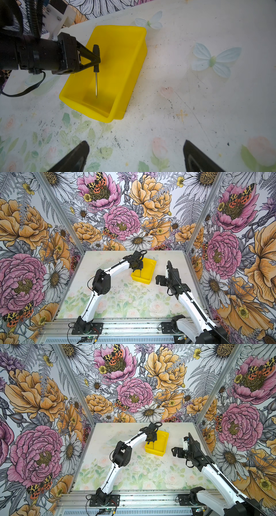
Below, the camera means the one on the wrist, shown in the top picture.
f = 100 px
The yellow bin @ (130, 77): left or right of the hand?
A. right
B. left
B

the screwdriver @ (95, 50) less than 0.2m from the end effector fingertips
A. No
B. Yes
A

In the gripper's own coordinates, how far up or down is the yellow bin @ (130, 77) from its approach axis?
Up 0.008m

Forward distance along the gripper's pointing direction, fingertips to the yellow bin @ (130, 77)?
A. 0.161m
B. 0.268m
C. 0.097m
A

